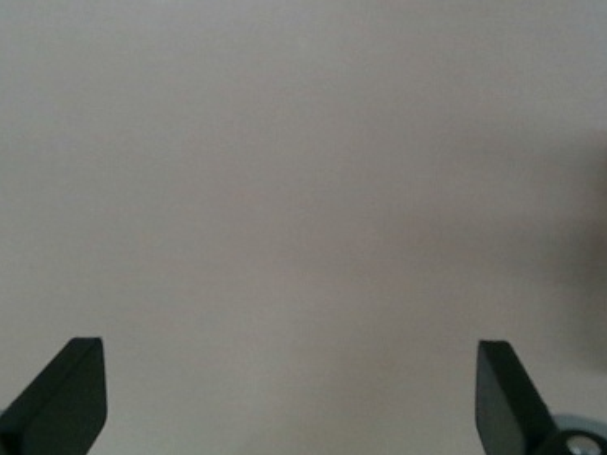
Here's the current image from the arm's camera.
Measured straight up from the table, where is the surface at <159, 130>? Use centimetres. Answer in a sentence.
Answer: It's 0.0 cm up.
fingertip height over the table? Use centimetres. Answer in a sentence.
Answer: The tips are 47.7 cm up.
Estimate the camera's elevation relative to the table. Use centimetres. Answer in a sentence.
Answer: It's 62.9 cm up.
